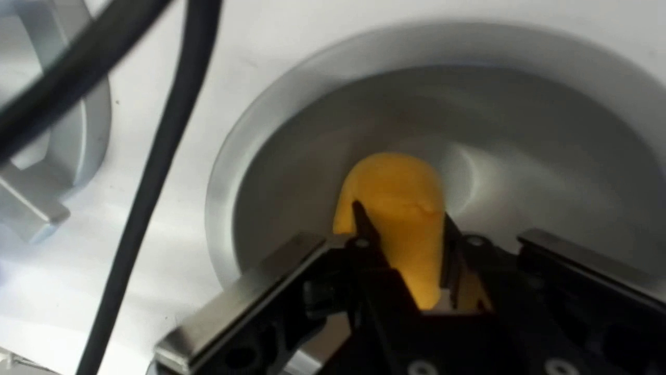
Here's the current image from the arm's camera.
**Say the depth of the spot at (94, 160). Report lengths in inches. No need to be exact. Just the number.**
6

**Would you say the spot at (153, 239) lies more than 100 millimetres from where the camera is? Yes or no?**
Yes.

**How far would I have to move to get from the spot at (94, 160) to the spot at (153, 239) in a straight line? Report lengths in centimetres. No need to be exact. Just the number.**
4

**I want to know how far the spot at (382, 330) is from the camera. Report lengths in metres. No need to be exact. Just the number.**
0.08

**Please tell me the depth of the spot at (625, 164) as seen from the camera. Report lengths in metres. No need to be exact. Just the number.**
0.12

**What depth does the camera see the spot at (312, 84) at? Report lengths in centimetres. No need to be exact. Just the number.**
12

